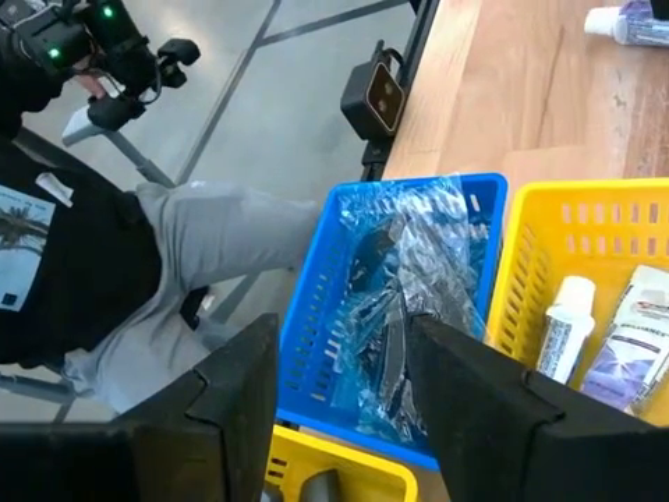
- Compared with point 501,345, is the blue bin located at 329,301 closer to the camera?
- No.
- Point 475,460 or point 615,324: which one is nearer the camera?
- Point 475,460.
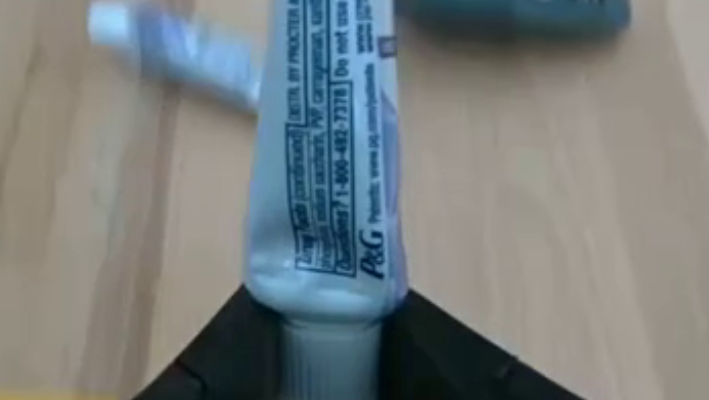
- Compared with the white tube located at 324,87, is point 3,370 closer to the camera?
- No.
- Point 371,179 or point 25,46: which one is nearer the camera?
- Point 371,179.
